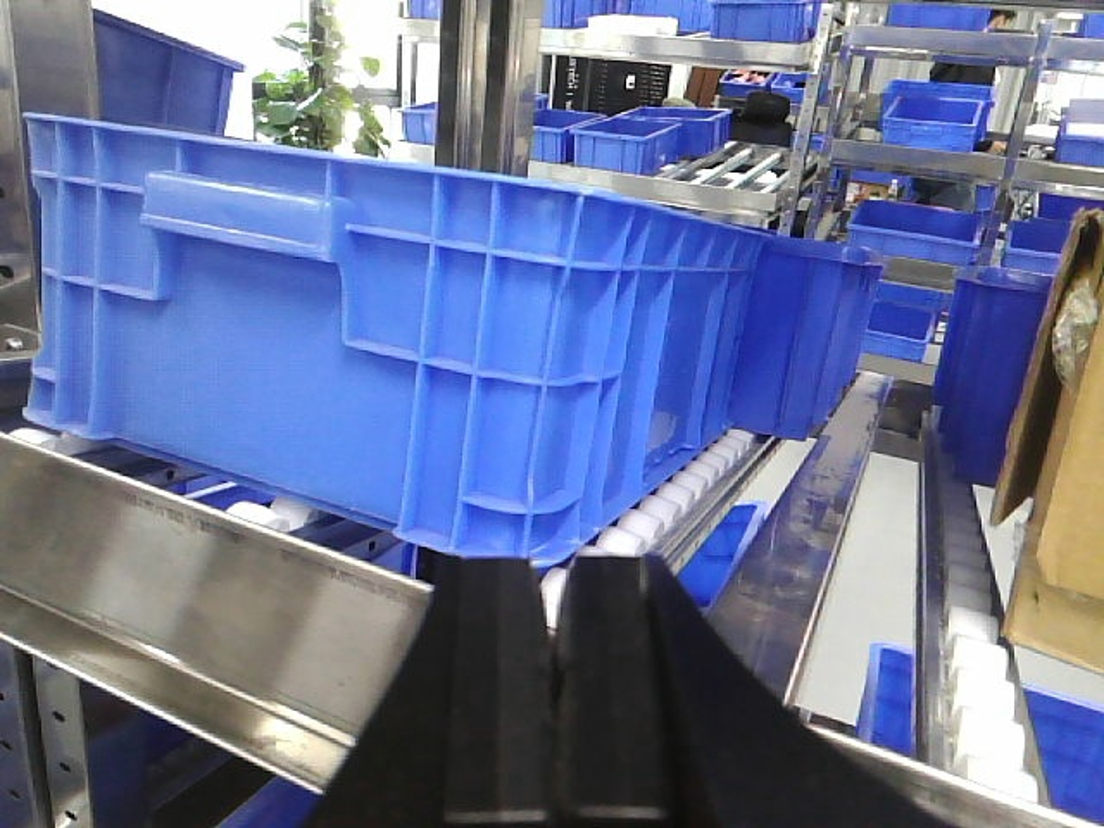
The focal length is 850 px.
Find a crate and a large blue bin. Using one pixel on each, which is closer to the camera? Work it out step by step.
Crate: pixel (159, 81), depth ≈ 126.4 cm
Large blue bin: pixel (997, 302), depth ≈ 67.3 cm
Comparison: 67.3 < 126.4
Answer: large blue bin
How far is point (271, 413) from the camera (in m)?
0.423
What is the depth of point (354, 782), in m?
0.068
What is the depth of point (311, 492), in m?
0.421
